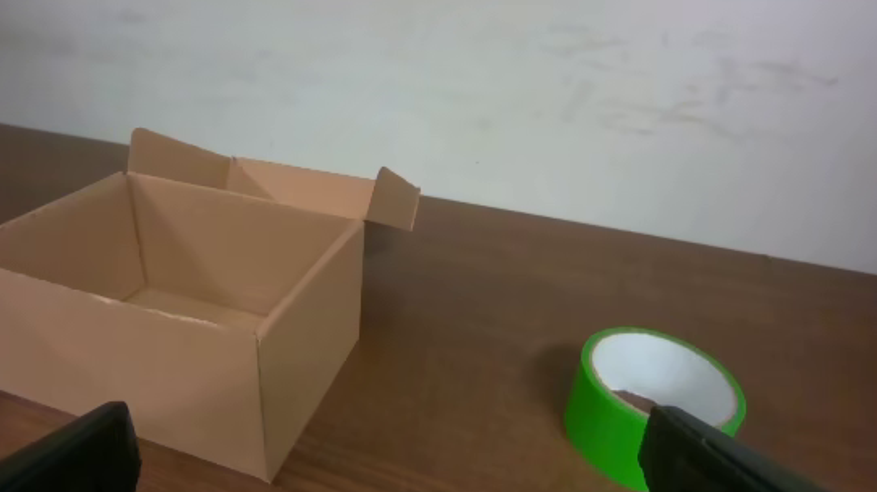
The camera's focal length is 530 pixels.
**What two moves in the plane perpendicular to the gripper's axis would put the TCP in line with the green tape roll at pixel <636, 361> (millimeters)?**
160 millimeters right, 148 millimeters down

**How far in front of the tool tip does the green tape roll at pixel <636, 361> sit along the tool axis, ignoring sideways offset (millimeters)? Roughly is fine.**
about 210 millimeters

